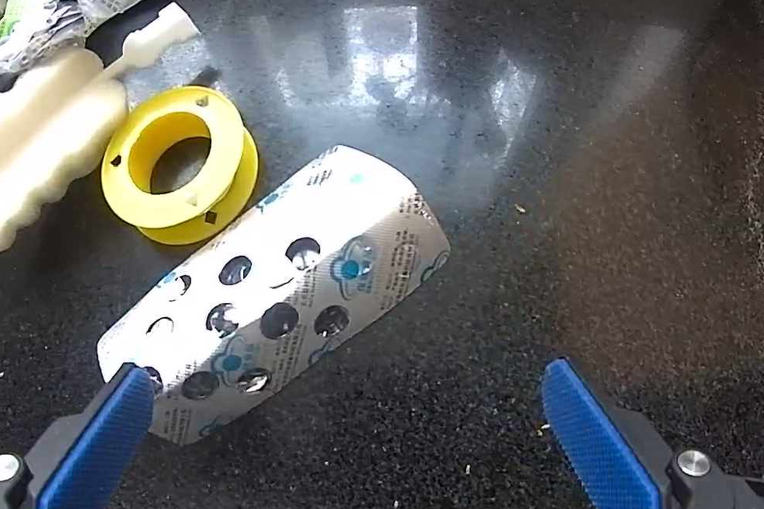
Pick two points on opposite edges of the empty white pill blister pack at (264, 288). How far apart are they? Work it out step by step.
Real size ≈ 5.4 cm
Opposite edges: (220, 232), (320, 359)
Apparent size = √((320 - 220)² + (359 - 232)²) = 162 px
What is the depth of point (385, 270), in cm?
14.9
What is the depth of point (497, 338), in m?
0.15
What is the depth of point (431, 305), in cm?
15.4
